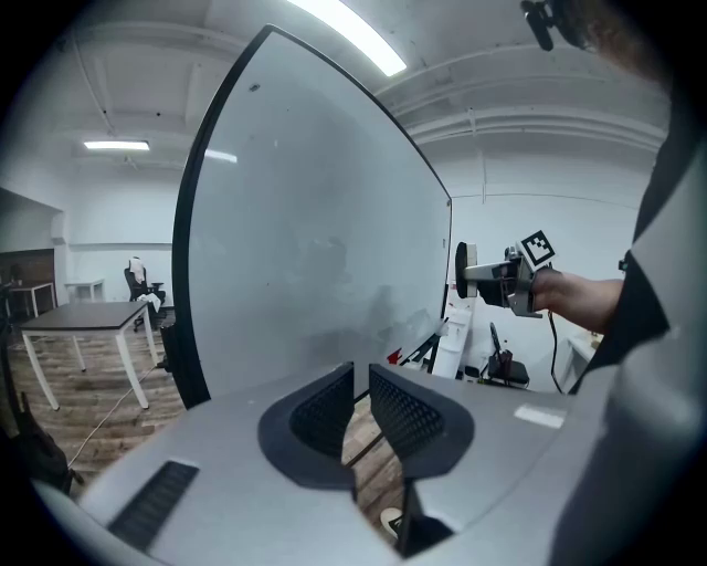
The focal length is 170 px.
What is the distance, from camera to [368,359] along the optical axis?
1.561ft

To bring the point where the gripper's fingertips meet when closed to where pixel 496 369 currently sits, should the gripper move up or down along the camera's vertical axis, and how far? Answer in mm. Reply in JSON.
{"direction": "down", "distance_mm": 794}

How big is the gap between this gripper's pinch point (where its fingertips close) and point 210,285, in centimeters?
21.8

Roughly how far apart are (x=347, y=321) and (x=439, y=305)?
2.758 ft

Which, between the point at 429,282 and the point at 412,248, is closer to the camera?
the point at 412,248

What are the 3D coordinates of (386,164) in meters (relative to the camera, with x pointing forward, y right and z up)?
(0.422, 0.087, 0.343)

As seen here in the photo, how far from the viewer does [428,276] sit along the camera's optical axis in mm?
769

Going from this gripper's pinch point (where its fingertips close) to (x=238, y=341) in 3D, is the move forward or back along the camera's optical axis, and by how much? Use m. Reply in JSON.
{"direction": "forward", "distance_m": 0.102}

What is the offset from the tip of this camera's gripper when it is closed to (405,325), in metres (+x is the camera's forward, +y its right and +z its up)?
(0.537, 0.193, -0.123)

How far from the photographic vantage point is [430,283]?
0.803 m

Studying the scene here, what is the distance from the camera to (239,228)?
198mm

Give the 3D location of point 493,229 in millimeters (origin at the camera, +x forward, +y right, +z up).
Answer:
(1532, 1556, 598)

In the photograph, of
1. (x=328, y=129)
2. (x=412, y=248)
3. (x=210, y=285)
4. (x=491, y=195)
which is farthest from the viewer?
(x=491, y=195)

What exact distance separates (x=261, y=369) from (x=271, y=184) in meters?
0.302

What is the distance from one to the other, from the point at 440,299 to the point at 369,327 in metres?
0.742

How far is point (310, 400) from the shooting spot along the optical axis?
66mm

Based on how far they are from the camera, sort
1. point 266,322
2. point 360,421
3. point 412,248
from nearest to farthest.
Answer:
point 266,322, point 412,248, point 360,421

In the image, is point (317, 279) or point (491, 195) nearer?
point (317, 279)

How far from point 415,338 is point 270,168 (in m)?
0.827

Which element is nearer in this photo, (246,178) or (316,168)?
(246,178)

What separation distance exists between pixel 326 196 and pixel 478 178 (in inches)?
91.48

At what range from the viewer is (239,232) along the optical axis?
7.84 inches

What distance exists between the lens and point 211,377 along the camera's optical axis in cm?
18.0

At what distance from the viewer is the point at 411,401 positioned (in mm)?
66

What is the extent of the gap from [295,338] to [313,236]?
0.191 m

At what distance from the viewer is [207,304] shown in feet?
0.582

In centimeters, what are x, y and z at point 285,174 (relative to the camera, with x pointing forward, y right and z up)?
(23.2, -11.5, 17.6)
